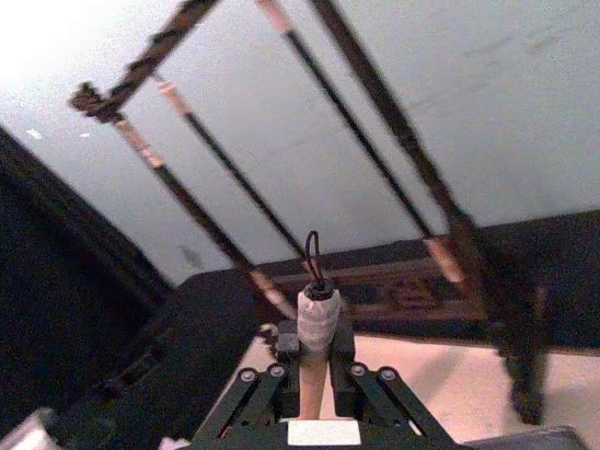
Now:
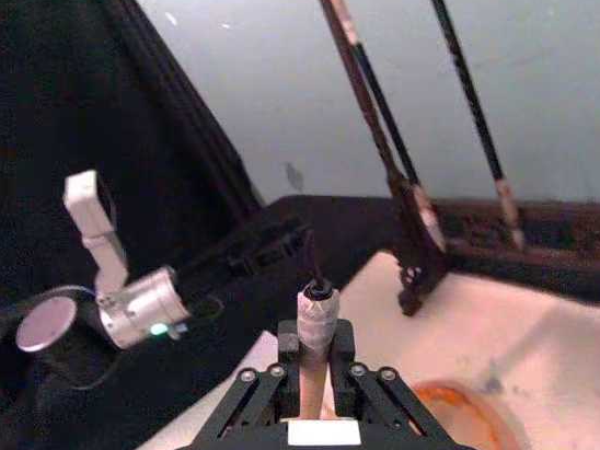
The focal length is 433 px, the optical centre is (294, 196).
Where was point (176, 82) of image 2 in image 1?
[56, 192]
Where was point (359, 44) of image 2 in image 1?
[162, 165]
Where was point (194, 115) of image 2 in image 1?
[81, 219]
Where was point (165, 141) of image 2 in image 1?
[57, 253]
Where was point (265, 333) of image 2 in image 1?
[166, 440]
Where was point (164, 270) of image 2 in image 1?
[36, 415]
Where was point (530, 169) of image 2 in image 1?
[371, 218]
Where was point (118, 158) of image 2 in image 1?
[7, 283]
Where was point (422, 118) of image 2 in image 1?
[274, 190]
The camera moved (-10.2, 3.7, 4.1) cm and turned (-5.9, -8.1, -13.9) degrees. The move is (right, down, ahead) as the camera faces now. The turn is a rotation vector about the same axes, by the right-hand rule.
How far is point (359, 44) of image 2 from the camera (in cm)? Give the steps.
Same point in image 1: (162, 165)
Lens distortion: small
Corrected for the turn = (162, 165) rotated by (5.9, 8.1, 13.9) degrees = (241, 98)
Shift in x = 241 - 359 = -118 px
Pixels from centre = 241 - 294 = -53 px
Depth = (focal length * move right - pixels from centre * move ahead) / shift = (433 * (-10.2) - (-53) * 4.1) / (-118) = (-4416.6 - (-217.3)) / (-118) = -4199.3 / (-118) = 35.6 cm
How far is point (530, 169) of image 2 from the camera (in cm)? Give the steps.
Same point in image 1: (371, 218)
Lens distortion: small
Corrected for the turn = (371, 218) rotated by (5.9, 8.1, 13.9) degrees = (433, 200)
Shift in x = 433 - 530 = -97 px
Pixels from centre = 433 - 294 = 139 px
Depth = (focal length * move right - pixels from centre * move ahead) / shift = (433 * (-10.2) - 139 * 4.1) / (-97) = (-4416.6 - 569.9) / (-97) = -4986.5 / (-97) = 51.4 cm
